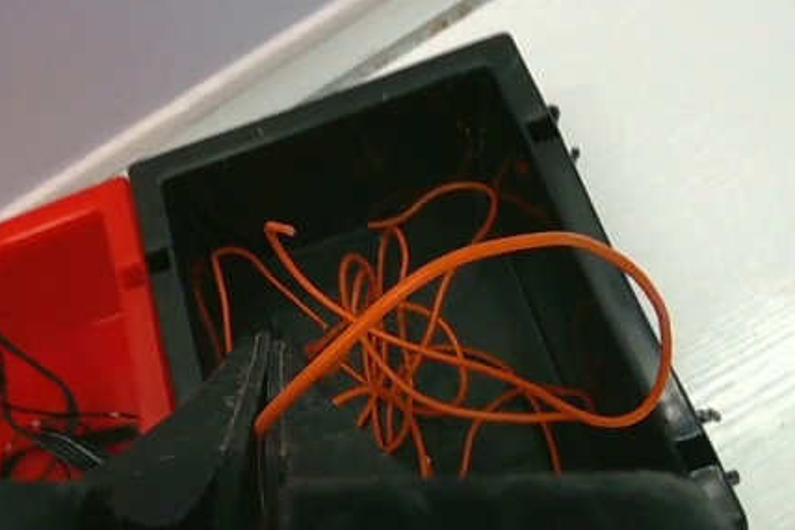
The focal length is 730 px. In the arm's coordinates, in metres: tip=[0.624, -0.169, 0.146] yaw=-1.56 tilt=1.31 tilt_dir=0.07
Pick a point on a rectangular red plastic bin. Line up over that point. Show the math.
Rectangular red plastic bin: pixel (52, 276)
Spot straight below the gripper: (358, 446)
Error right in the image ≈ -0.089 m
Error up in the image ≈ 0.050 m
Image right, in the arm's axes = (cos(yaw), sin(yaw)) = (cos(-1.56), sin(-1.56)) = (0.011, -1.000)
Image up, in the arm's axes = (-sin(yaw), cos(yaw)) = (1.000, 0.011)
Move = error right × image right + error up × image up = -0.089 × (0.011, -1.000) + 0.050 × (1.000, 0.011) = (0.049, 0.090) m
Goal = tip + move = (0.624, -0.169) + (0.049, 0.090) = (0.673, -0.079) m
Distance to move = √(0.049² + 0.090²) = 0.102 m
Lined up to begin with (within 0.02 m)? 0.102 ≥ 0.02, so no
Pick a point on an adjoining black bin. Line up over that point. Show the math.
Adjoining black bin: pixel (333, 164)
Spot straight below the gripper: (358, 446)
Error right in the image ≈ 0.005 m (as if seen from straight overhead; perspective puts the point's pixel left of the landing spot)
Error up in the image ≈ 0.077 m
Image right, in the arm's axes = (cos(yaw), sin(yaw)) = (cos(-1.56), sin(-1.56)) = (0.011, -1.000)
Image up, in the arm's axes = (-sin(yaw), cos(yaw)) = (1.000, 0.011)
Move = error right × image right + error up × image up = 0.005 × (0.011, -1.000) + 0.077 × (1.000, 0.011) = (0.077, -0.004) m
Goal = tip + move = (0.624, -0.169) + (0.077, -0.004) = (0.701, -0.173) m
Distance to move = √(0.077² + (-0.004)²) = 0.077 m
Lined up to begin with (within 0.02 m)? 0.077 ≥ 0.02, so no
